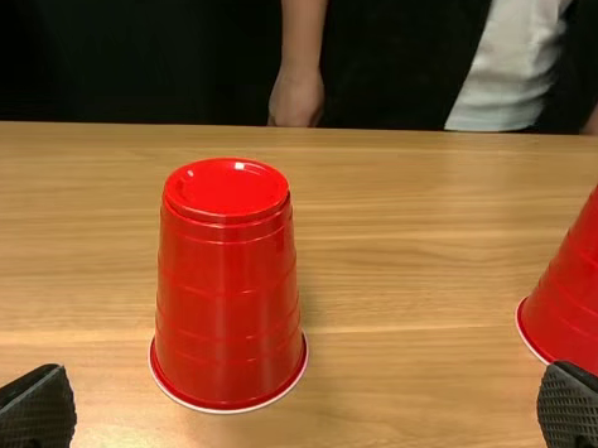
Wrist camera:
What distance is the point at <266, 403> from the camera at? 0.269 meters
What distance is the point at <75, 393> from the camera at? 0.267 meters
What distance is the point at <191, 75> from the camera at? 0.620 meters
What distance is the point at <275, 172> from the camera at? 0.260 meters
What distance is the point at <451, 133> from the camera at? 0.638 meters
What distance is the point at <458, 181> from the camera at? 0.520 meters
